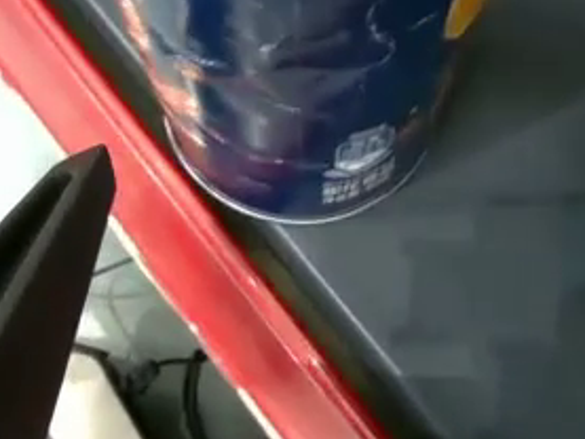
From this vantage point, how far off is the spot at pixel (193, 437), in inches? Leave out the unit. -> 44.5
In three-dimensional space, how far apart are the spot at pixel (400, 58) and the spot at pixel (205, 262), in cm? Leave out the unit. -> 8.8
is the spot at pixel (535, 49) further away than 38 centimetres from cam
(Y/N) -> N
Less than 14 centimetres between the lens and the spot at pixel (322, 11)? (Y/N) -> Y
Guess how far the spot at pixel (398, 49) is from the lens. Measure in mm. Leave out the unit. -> 97
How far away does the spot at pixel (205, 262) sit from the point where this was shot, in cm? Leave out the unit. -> 17.3
